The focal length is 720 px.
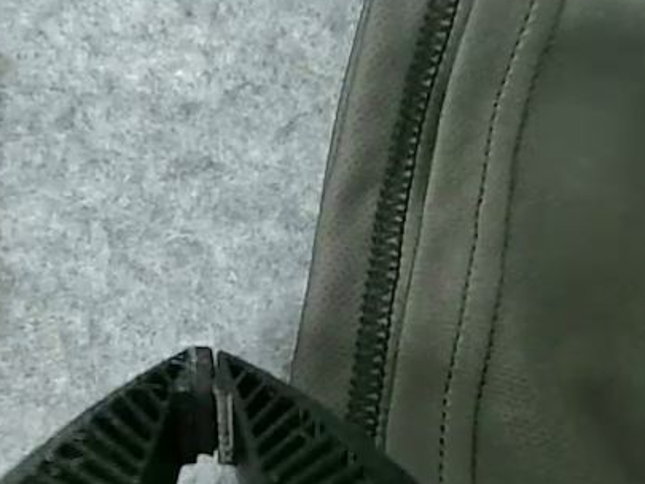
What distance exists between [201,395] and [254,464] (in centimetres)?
2.3

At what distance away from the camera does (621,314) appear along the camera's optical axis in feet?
0.51

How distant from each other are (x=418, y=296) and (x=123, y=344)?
0.207 feet

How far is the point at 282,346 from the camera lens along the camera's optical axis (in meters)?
0.15

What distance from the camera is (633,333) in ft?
0.51

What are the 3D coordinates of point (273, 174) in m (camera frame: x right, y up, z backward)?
(-0.011, 0.015, -0.158)

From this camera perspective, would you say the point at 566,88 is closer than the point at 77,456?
No

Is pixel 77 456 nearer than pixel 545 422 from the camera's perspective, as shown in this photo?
Yes

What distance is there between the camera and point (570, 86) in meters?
0.16

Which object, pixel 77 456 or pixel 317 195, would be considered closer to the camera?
pixel 77 456

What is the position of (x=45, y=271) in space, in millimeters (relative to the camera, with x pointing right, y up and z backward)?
(-60, -6, -153)

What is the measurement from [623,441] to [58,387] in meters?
0.12

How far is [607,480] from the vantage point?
15.0cm

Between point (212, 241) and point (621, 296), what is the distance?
0.09 meters

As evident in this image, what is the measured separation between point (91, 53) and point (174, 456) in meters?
0.10

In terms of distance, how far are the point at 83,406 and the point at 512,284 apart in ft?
0.30

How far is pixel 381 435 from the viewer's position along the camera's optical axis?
14.7 cm

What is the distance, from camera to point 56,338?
15.1 centimetres

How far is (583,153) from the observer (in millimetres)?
157

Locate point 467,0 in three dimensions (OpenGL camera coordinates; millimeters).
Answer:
(29, 48, -150)

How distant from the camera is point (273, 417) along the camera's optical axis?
0.11m
